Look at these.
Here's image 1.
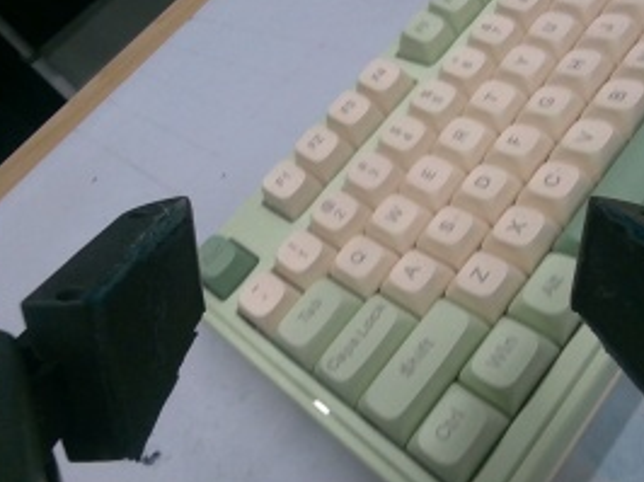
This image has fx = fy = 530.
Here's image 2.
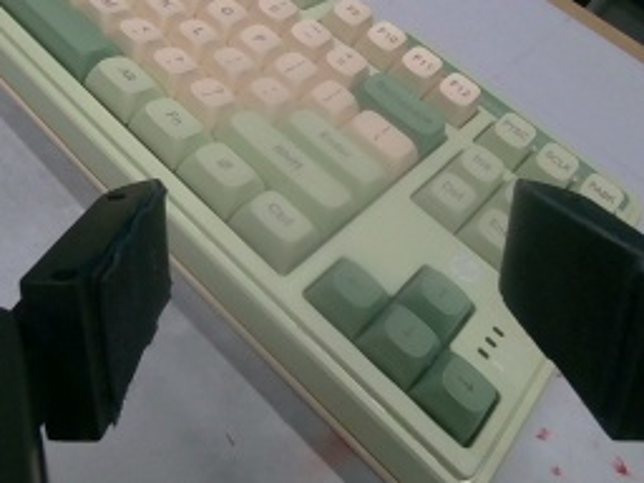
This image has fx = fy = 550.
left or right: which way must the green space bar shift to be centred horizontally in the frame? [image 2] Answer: right
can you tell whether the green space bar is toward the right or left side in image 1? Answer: right
